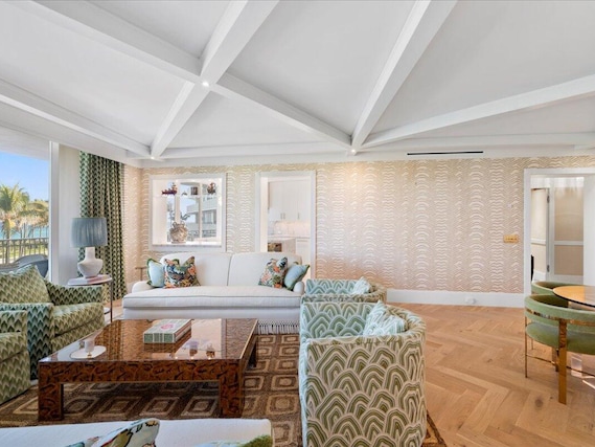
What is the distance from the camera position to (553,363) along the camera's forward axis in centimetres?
263

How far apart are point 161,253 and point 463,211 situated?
17.2ft

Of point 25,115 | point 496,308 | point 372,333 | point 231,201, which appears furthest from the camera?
point 231,201

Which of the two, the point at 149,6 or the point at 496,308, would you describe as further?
the point at 496,308

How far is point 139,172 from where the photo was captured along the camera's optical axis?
5898mm

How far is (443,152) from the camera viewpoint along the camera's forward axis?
4.86 meters

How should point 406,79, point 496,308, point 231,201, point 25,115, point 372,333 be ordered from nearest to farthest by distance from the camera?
point 372,333, point 406,79, point 25,115, point 496,308, point 231,201

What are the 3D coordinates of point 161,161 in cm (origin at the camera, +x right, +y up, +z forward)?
(-243, 111, 584)

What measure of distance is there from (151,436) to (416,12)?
2393 millimetres

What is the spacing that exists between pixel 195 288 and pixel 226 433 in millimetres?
2898

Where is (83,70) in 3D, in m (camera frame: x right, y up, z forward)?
(-1.88, 1.34, 2.89)

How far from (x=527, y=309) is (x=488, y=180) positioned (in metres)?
2.91

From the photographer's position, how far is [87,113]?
150 inches

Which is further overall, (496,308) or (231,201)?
(231,201)

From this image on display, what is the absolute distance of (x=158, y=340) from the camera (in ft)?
8.03

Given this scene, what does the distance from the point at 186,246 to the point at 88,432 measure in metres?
4.91

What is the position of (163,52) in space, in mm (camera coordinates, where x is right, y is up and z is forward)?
(-969, 1239, 2363)

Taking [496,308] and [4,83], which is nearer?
[4,83]

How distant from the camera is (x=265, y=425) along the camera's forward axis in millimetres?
1213

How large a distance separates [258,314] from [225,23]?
278 cm

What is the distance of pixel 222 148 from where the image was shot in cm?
535

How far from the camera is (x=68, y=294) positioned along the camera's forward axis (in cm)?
344

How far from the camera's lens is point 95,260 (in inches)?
162
